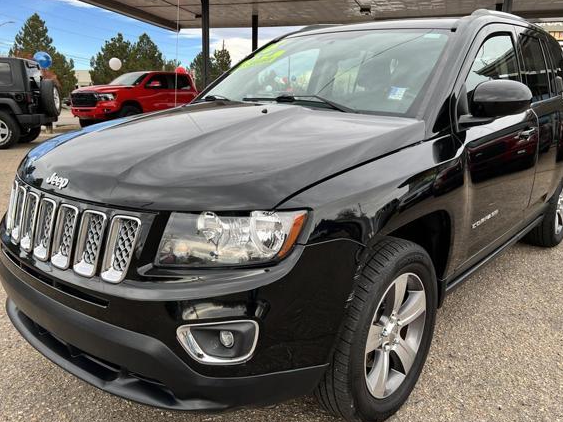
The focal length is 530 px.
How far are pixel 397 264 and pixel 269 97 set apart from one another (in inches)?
56.7

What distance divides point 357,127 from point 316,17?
19.1 meters

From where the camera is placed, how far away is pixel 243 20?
70.5 ft

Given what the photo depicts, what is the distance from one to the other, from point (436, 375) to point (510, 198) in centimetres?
118

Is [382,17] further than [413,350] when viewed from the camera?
Yes

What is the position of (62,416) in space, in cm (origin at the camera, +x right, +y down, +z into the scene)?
(-96, 90, 230)

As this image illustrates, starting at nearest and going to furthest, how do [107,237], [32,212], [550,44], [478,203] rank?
[107,237], [32,212], [478,203], [550,44]

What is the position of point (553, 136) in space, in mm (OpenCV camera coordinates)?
(1931, -528, 3717)

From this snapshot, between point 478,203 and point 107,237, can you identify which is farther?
point 478,203

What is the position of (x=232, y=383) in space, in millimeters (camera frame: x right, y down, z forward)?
(-163, 573, 1736)

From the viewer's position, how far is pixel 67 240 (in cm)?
193

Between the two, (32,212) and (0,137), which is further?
(0,137)

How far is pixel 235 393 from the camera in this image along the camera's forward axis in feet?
5.73

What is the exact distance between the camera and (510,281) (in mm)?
3910

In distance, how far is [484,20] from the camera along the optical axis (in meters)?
3.00

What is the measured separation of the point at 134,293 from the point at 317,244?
622 millimetres

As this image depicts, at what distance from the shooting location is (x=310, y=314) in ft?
5.82

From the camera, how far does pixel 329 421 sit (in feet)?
7.45

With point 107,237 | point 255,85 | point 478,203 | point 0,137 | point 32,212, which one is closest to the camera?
point 107,237

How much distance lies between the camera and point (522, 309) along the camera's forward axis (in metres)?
3.42

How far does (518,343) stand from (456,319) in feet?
1.34

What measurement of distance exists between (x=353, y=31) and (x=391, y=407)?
222cm

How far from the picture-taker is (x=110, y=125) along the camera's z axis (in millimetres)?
2643
